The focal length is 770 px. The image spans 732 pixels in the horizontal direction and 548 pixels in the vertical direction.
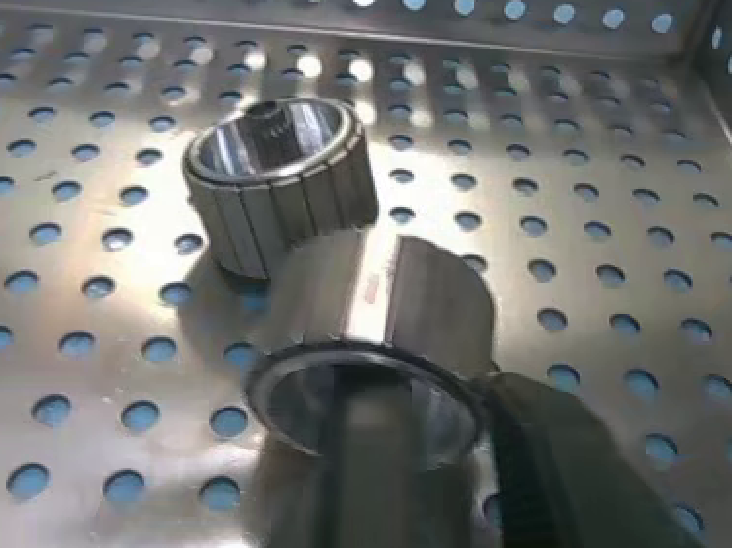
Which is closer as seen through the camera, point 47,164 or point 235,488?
point 235,488

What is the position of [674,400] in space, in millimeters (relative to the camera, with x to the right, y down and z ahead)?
(57, 23, 138)

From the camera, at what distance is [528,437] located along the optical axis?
0.273 feet

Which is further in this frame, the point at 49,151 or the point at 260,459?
the point at 49,151

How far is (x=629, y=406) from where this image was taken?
0.447ft

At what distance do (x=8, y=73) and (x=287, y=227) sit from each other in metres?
0.11

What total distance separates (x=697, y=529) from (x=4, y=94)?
0.19 m

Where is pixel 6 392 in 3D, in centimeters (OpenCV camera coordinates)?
(-6.1, 2.1, 12.9)

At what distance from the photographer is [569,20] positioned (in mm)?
230

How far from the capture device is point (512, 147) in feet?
0.65

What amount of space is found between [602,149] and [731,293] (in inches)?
2.15

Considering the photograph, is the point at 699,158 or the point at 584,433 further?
the point at 699,158

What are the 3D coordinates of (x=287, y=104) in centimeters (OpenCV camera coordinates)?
(-1.5, -3.3, 15.1)

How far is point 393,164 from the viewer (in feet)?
0.61

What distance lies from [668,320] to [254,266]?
83 millimetres

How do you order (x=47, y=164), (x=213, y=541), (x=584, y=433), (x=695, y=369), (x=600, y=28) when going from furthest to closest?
(x=600, y=28) → (x=47, y=164) → (x=695, y=369) → (x=213, y=541) → (x=584, y=433)

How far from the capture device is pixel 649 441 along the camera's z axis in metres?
0.13

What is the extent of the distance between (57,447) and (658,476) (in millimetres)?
100

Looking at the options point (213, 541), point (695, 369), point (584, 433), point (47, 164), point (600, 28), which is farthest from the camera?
point (600, 28)

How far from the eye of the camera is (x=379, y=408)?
0.09 metres

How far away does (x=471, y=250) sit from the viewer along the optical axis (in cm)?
16.5

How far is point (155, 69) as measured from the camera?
0.21m
